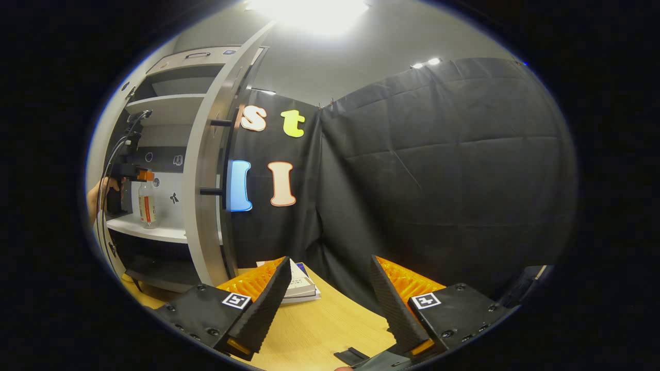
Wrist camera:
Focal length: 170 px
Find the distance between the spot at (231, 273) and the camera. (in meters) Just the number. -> 0.333
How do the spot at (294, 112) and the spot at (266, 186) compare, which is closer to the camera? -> spot at (266, 186)
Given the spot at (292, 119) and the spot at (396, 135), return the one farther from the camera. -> spot at (292, 119)
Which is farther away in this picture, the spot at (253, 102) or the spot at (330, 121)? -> spot at (330, 121)
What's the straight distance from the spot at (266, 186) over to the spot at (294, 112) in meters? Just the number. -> 0.695
